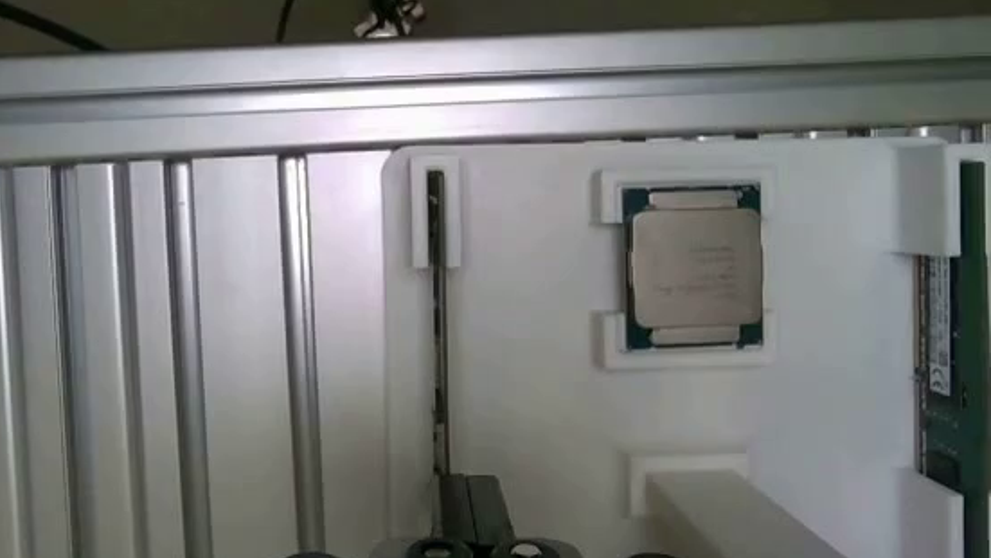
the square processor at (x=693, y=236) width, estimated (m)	0.04
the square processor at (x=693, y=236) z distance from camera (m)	0.23
